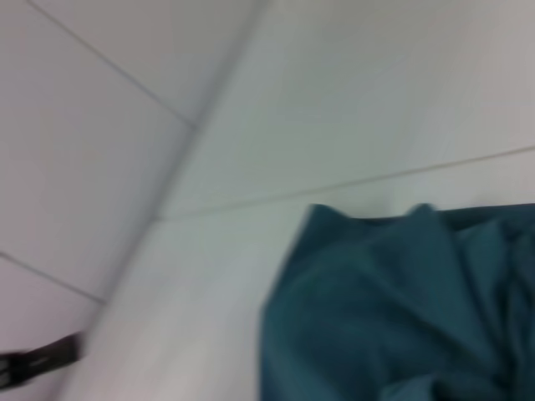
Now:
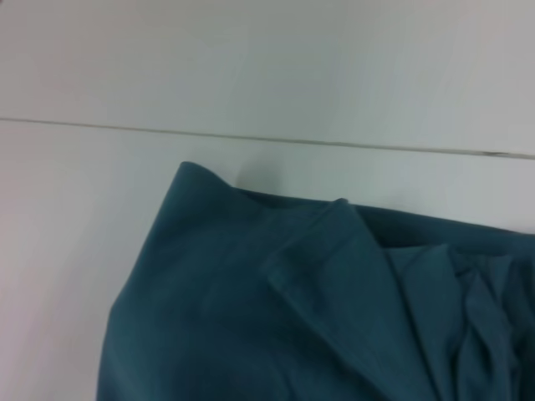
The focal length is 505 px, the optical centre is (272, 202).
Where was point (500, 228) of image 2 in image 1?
out of view
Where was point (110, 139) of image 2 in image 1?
[272, 206]
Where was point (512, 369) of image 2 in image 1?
out of view
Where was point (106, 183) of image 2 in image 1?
[271, 237]
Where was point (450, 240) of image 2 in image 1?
[519, 218]
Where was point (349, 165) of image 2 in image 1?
[439, 181]
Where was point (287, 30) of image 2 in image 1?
[386, 91]
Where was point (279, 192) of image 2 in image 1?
[389, 214]
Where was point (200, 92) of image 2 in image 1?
[328, 155]
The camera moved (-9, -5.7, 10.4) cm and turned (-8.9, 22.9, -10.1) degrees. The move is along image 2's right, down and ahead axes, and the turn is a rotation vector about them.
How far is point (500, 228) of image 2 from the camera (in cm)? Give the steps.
Match in image 1: out of view, so can't triangulate
Depth by eye ≈ 32.1 cm
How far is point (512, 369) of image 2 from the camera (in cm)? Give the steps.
Match in image 1: out of view, so can't triangulate
Depth by eye ≈ 26.4 cm
